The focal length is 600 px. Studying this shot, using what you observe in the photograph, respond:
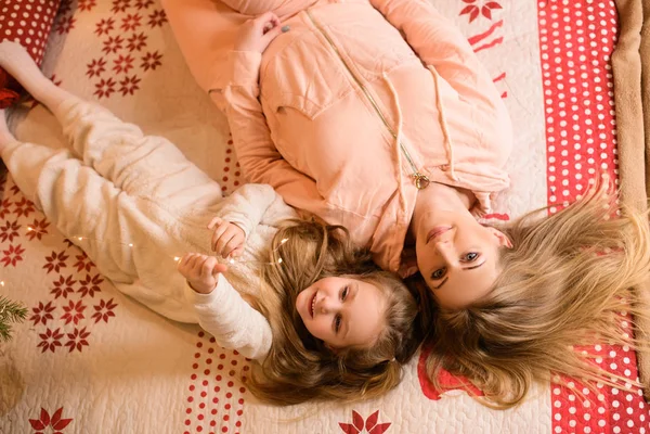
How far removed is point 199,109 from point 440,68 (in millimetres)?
555

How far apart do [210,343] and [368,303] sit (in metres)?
0.35

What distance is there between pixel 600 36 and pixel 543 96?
20 cm

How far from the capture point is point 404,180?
114 centimetres

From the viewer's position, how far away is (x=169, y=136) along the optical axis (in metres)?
1.37

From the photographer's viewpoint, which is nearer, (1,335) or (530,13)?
(1,335)

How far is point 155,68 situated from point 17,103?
1.07 feet

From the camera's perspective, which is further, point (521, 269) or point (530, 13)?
point (530, 13)

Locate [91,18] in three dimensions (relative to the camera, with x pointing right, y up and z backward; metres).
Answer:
(-0.58, 0.49, -1.49)

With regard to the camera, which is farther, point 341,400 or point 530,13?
point 530,13

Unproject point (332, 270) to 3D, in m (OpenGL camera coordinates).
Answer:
(0.01, -0.10, -1.17)

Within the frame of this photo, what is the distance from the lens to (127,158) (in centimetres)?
124

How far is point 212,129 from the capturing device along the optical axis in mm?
1368

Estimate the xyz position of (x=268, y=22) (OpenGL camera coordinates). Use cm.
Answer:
(-12, 40, -123)

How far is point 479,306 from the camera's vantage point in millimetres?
1060

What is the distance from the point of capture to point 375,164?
114 centimetres

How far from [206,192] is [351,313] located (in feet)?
1.35

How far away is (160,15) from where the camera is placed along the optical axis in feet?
4.80

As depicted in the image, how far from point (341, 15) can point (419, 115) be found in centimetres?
28

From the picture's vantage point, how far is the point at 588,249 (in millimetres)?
1135

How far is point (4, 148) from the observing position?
4.24ft
